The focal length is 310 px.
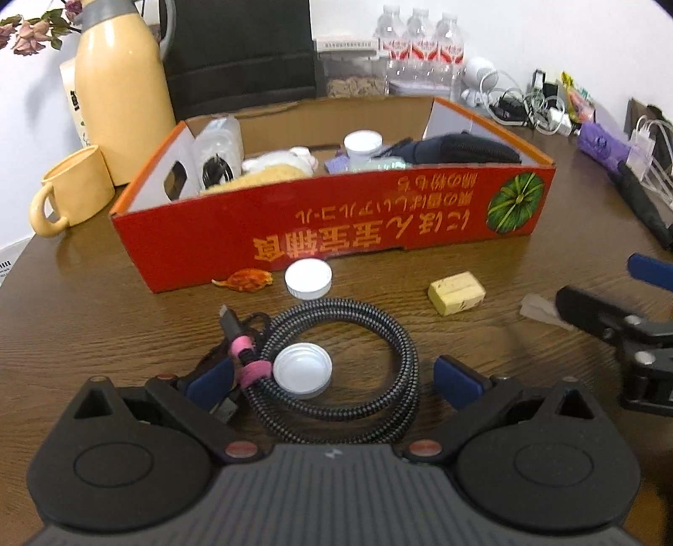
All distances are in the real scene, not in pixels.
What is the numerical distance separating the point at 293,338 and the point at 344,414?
0.196 ft

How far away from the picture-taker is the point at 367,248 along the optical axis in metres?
0.217

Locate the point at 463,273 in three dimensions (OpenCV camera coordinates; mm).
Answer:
(85, -5, 194)

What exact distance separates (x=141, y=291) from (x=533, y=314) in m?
0.286

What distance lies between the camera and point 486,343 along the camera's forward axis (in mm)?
169

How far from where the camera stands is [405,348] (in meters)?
0.154

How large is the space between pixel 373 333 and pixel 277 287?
7.2 cm

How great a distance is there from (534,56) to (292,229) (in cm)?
81.0

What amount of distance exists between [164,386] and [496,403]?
0.325 feet

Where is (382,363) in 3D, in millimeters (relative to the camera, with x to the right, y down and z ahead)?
(26, 45, 164)

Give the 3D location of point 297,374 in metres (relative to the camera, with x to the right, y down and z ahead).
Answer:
(-0.018, 0.047, 0.151)

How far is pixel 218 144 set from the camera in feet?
0.909

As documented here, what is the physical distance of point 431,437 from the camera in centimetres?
6.4

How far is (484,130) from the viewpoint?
0.901ft

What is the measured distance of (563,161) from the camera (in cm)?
39.5

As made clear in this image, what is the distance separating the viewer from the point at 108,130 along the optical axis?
30.4 centimetres

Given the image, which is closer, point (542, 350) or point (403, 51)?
point (542, 350)

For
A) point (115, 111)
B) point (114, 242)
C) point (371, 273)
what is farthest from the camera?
point (115, 111)

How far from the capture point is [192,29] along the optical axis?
0.352 metres

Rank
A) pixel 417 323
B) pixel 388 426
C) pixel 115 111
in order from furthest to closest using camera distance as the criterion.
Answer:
pixel 115 111
pixel 417 323
pixel 388 426

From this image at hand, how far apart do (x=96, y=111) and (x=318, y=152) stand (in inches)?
12.44

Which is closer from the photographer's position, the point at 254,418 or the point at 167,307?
the point at 254,418

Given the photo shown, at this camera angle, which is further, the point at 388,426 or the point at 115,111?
the point at 115,111
